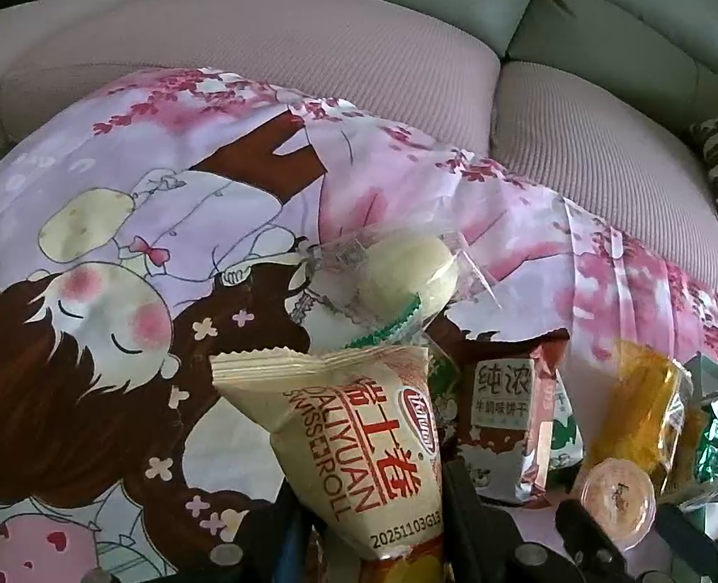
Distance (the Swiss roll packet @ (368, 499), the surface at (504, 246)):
261 mm
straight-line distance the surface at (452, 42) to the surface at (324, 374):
759 mm
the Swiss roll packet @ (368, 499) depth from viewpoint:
85 mm
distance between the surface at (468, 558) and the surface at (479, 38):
979 mm
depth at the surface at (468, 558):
72 mm
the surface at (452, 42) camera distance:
677 mm
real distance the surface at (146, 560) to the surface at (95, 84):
567 mm
